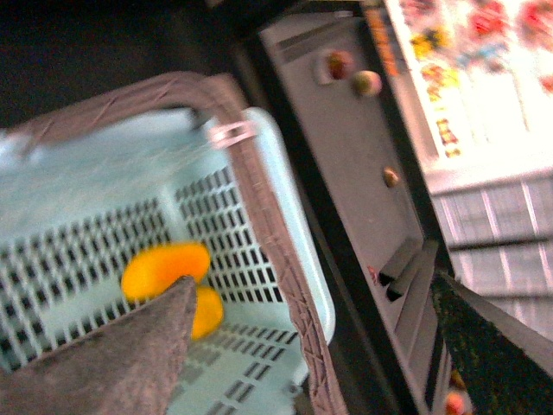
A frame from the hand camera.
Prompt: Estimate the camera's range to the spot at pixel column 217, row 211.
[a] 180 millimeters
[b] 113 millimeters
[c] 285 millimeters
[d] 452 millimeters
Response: [d] 452 millimeters

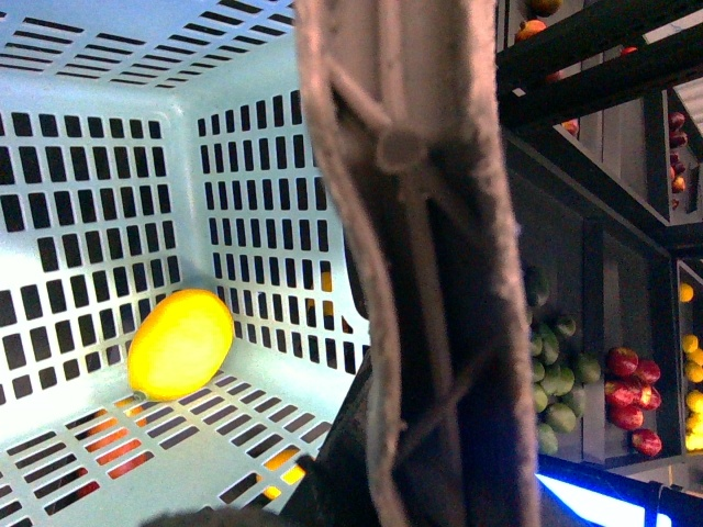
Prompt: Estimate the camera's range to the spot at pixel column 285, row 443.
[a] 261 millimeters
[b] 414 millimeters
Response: [a] 261 millimeters

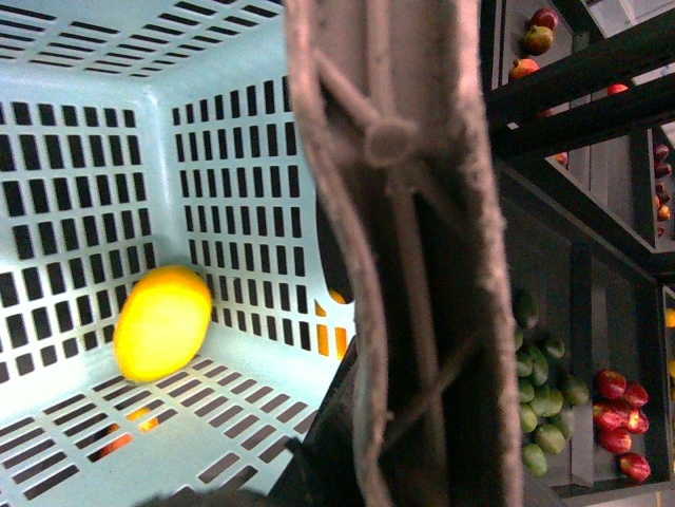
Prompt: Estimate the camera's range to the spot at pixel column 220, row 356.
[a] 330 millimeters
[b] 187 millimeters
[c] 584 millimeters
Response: [a] 330 millimeters

